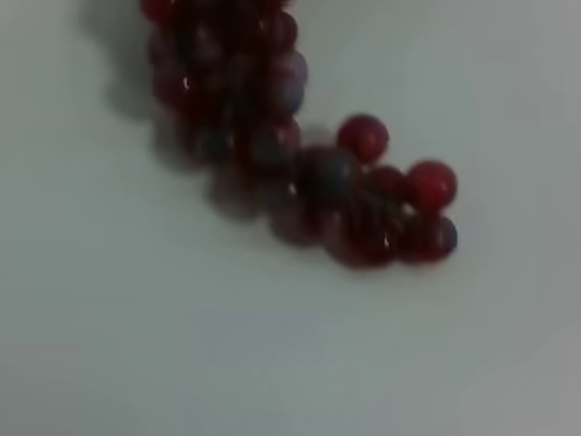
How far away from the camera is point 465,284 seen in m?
0.404

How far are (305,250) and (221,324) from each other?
0.040m

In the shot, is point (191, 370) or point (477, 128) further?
point (477, 128)

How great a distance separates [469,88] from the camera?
1.433 feet

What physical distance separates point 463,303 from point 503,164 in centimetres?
5.7

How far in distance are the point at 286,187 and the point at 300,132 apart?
1.9 centimetres

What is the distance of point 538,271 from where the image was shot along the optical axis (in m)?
0.409

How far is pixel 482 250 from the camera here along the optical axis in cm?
40.9

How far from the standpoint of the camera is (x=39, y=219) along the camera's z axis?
39.4cm

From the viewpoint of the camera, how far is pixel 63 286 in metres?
0.385

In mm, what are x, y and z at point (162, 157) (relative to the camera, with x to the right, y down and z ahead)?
(-45, -22, 409)

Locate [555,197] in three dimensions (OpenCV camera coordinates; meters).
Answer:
(0.094, -0.008, 0.422)

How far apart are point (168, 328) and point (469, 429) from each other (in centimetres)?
10.3

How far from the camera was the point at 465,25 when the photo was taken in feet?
1.472

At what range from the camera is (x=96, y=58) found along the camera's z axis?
423 mm

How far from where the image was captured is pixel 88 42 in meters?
0.425

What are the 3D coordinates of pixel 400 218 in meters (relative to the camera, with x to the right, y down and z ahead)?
(0.037, 0.000, 0.391)

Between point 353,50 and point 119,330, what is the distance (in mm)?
140

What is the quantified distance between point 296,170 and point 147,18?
78 mm

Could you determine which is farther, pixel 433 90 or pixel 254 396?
pixel 433 90
